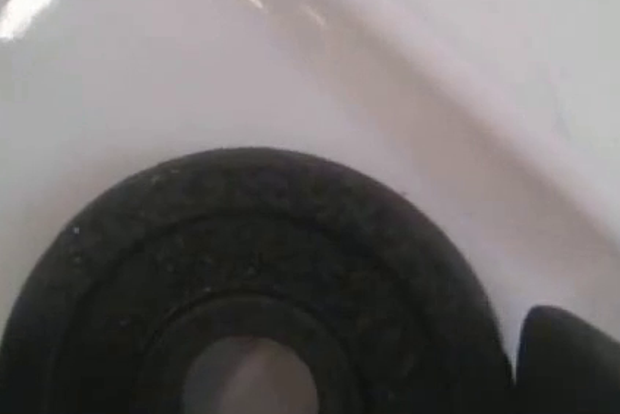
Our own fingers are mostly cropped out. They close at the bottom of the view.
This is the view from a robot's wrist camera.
Q: Should you shift left or right to be lined up with the plate located at (393, 367)?
A: right
Q: So how far away from us is the plate located at (393, 367) in this picture? (Unit: cm)
A: about 11.5 centimeters
